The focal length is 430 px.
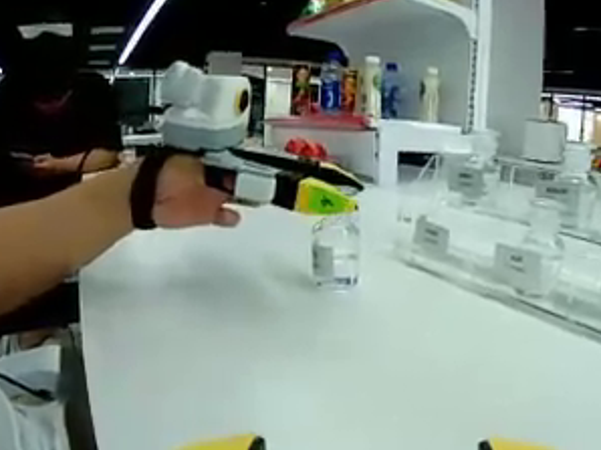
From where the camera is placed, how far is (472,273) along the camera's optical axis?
15.64 inches

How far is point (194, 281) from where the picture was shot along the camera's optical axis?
412 mm

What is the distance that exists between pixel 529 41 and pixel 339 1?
251.7cm

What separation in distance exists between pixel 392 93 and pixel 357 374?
4.228 feet

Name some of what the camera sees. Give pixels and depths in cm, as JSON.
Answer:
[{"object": "rack", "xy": [571, 303], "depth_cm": 30.6}]

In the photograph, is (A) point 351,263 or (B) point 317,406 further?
(A) point 351,263

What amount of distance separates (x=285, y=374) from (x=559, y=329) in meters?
0.225

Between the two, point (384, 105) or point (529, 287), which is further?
point (384, 105)

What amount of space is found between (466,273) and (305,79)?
1.259 metres

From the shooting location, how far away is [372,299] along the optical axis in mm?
373

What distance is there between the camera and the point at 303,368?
10.40 inches

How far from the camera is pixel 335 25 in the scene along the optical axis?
4.517 feet

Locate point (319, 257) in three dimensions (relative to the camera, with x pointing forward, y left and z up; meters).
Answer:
(0.393, -0.018, -0.030)

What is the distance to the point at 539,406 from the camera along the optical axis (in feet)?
0.670

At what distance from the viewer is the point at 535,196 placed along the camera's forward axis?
14.85 inches

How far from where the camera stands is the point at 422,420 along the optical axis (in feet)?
0.677

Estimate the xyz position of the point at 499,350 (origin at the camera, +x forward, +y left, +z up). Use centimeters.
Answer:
(27.4, -14.2, -9.1)
